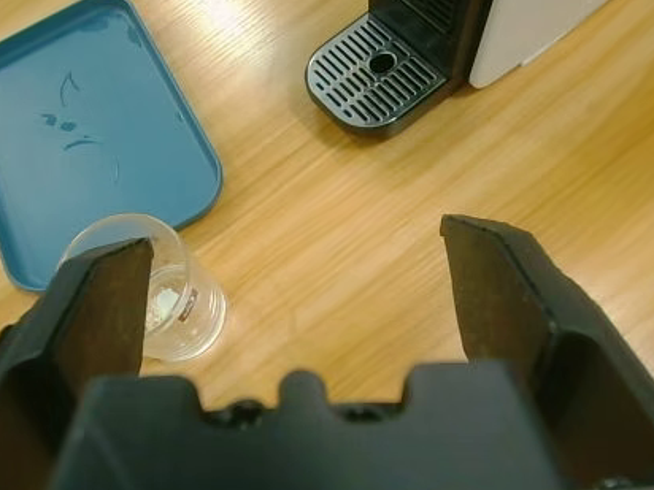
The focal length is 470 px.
Which is nearer to us in this shot, the teal tray seen at (x=81, y=126) or point (x=643, y=308)? Answer in a sentence.

Depth-wise, of the teal tray seen at (x=81, y=126) and point (x=643, y=308), the nearer is point (x=643, y=308).

